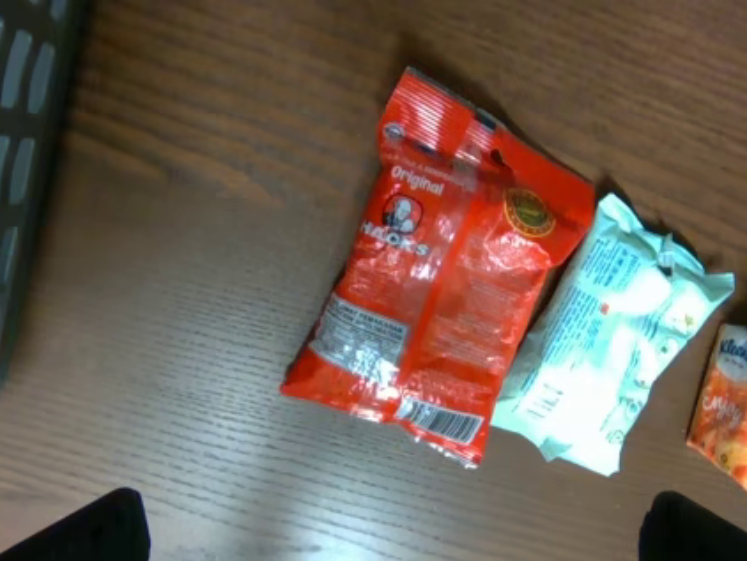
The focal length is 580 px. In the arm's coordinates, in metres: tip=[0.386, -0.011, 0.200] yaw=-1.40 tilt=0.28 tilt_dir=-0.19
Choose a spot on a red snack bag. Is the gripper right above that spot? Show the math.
Red snack bag: pixel (478, 215)
Spot straight below the gripper: (348, 318)
Error right in the image ≈ 0.059 m
Error up in the image ≈ 0.048 m
Image right, in the arm's axes = (cos(yaw), sin(yaw)) = (cos(-1.40), sin(-1.40)) = (0.170, -0.985)
Image up, in the arm's axes = (-sin(yaw), cos(yaw)) = (0.985, 0.170)
Move = error right * image right + error up * image up = 0.059 * (0.170, -0.985) + 0.048 * (0.985, 0.170) = (0.057, -0.050) m
New position = tip + move = (0.386, -0.011) + (0.057, -0.050) = (0.443, -0.061) m
Distance to move = sqrt(0.057^2 + (-0.050)^2) = 0.076 m
Lined up (within 0.02 m)? 0.076 >= 0.02, so no
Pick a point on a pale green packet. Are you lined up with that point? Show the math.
Pale green packet: pixel (636, 301)
Spot straight below the gripper: (348, 318)
Error right in the image ≈ 0.142 m
Error up in the image ≈ 0.007 m
Image right, in the arm's axes = (cos(yaw), sin(yaw)) = (cos(-1.40), sin(-1.40)) = (0.170, -0.985)
Image up, in the arm's axes = (-sin(yaw), cos(yaw)) = (0.985, 0.170)
Move = error right * image right + error up * image up = 0.142 * (0.170, -0.985) + 0.007 * (0.985, 0.170) = (0.031, -0.139) m
New position = tip + move = (0.386, -0.011) + (0.031, -0.139) = (0.417, -0.150) m
Distance to move = sqrt(0.031^2 + (-0.139)^2) = 0.142 m
Lined up (within 0.02 m)? 0.142 >= 0.02, so no
